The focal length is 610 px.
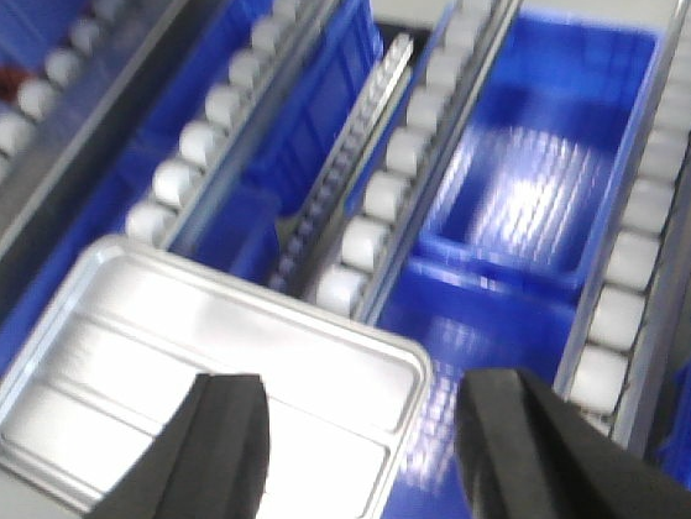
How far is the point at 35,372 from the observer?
0.375m

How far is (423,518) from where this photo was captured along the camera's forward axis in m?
0.818

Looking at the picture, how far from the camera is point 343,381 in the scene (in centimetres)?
34.6

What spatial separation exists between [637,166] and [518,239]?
530 millimetres

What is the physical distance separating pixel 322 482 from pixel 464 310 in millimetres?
568

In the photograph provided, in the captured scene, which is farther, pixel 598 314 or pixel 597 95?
pixel 597 95

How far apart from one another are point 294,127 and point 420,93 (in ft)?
1.473

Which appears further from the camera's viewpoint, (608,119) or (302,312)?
(608,119)

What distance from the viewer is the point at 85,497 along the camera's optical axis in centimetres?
34.3

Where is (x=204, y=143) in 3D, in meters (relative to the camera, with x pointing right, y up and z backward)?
(-0.099, 0.082, -0.433)

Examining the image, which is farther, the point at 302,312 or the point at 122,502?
the point at 302,312

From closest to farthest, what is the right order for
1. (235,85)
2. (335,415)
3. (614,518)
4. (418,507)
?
1. (614,518)
2. (335,415)
3. (235,85)
4. (418,507)

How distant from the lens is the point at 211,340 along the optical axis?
0.367 m

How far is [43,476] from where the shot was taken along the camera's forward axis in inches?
14.00

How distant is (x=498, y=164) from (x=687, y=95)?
534 mm

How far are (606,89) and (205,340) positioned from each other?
2.671ft

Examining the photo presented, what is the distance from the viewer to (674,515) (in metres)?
0.073

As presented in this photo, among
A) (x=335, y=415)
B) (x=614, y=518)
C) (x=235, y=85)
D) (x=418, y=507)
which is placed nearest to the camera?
(x=614, y=518)

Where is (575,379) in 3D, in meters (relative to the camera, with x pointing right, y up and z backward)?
(0.123, -0.064, -0.329)

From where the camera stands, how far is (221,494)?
8.7 cm

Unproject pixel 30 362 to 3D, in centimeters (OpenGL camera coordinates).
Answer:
(-18.9, -6.2, -37.5)

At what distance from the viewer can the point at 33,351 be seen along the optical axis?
37.6 cm

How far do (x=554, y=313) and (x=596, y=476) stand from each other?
708 millimetres
